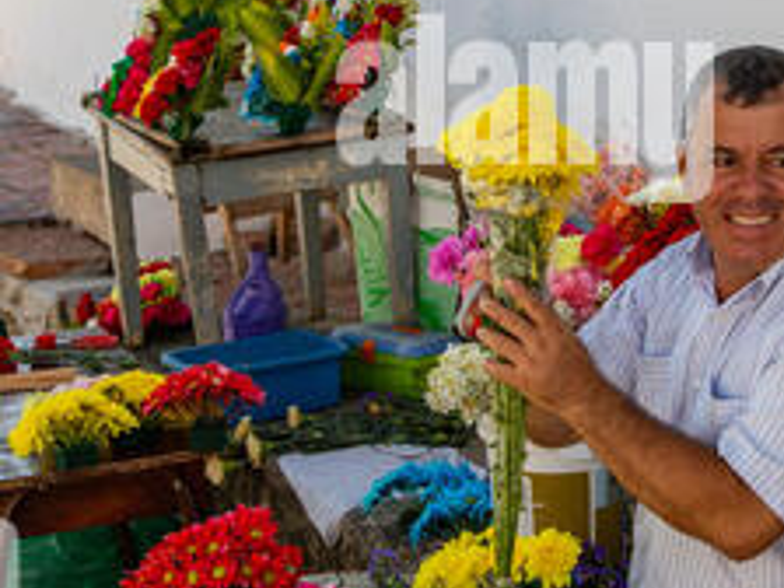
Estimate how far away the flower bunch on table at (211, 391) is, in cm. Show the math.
Opposite edges: (142, 407), (263, 392)
True span ≈ 27.8 cm
Apparent span = sqrt((263 - 142)^2 + (407 - 392)^2) = 122 px
Focal length ≈ 1710 px
Distance from the camera = focal length * true span / apparent span = 1710 * 27.8 / 122 = 389.7 cm
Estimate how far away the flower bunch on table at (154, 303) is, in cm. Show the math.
Opposite edges: (74, 312), (189, 312)
True span ≈ 37.7 cm
Apparent span = 189 - 74 = 115 px
Distance from the camera = focal length * true span / apparent span = 1710 * 37.7 / 115 = 560.6 cm
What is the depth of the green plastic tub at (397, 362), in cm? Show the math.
Opposite edges: (333, 337), (447, 345)
True span ≈ 31.5 cm
Apparent span = sqrt((447 - 333)^2 + (345 - 337)^2) = 114 px
Distance from the camera = focal length * true span / apparent span = 1710 * 31.5 / 114 = 472.5 cm
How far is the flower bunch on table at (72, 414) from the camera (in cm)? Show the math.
Opposite edges: (7, 437), (140, 412)
True span ≈ 29.7 cm
Apparent span = sqrt((140 - 7)^2 + (437 - 412)^2) = 135 px
Distance from the camera = focal length * true span / apparent span = 1710 * 29.7 / 135 = 376.2 cm
